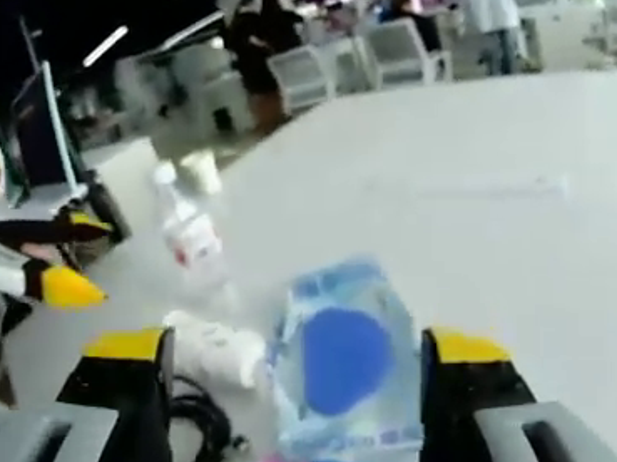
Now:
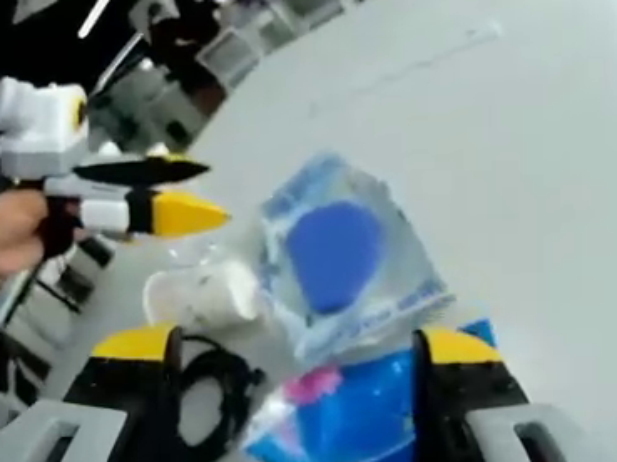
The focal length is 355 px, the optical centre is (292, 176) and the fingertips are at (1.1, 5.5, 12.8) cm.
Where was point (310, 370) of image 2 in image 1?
[288, 460]
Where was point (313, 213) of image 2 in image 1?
[336, 311]
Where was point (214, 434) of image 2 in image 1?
out of view
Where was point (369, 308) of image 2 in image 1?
[358, 426]
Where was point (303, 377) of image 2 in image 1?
out of view
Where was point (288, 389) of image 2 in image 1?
out of view
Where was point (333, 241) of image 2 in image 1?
[346, 347]
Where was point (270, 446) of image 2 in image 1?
out of view
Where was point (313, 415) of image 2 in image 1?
out of view
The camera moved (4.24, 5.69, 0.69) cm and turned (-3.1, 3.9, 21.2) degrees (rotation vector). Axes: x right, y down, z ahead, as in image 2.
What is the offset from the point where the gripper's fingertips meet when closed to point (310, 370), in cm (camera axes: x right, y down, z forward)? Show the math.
Match in image 1: (288, 460)
Lens distortion: too large to triangulate
Depth by eye ~ 19.7 cm
Right of the camera ~ 1.1 cm
Down from the camera ~ 12.1 cm
Offset = (right, down, depth) - fingertips = (1.1, 12.1, 19.7) - (1.1, 5.5, 12.8) = (0.0, 6.6, 6.9) cm
Would closing now pinch that exact spot? no
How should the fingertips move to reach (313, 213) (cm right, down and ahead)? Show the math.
Match in image 1: (336, 311)
Lens distortion: too large to triangulate
Depth by eye ~ 31.8 cm
Right of the camera = (x - centre x) * depth / focal length = (313 - 292) * 31.8 / 355 = 1.9 cm
Down from the camera = (y - centre y) * depth / focal length = (213 - 176) * 31.8 / 355 = 3.3 cm
Offset = (right, down, depth) - fingertips = (1.9, 3.3, 31.8) - (1.1, 5.5, 12.8) = (0.8, -2.2, 19.0) cm
Would closing now pinch that exact spot? no
